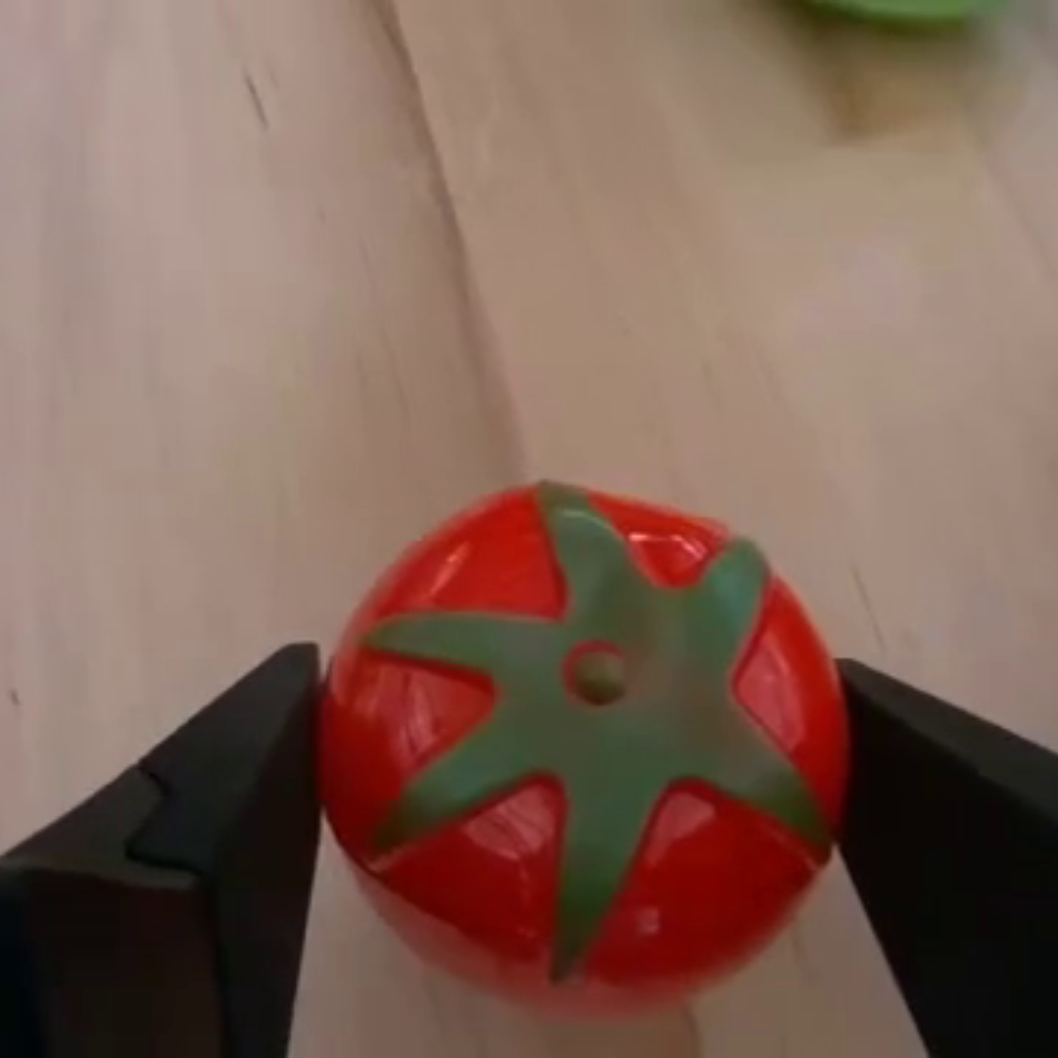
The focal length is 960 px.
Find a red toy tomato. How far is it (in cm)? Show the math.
Position in the image: (583, 736)
Edges: (327, 688), (840, 816)
Apparent size = sqrt((840 - 327)^2 + (816 - 688)^2) = 529 px
Physical size ≈ 5.0 cm
Depth = focal length * physical size / apparent size = 960 * 5.0 / 529 = 9.1 cm
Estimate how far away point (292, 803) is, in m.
0.082
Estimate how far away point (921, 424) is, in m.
0.151
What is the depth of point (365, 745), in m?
0.089
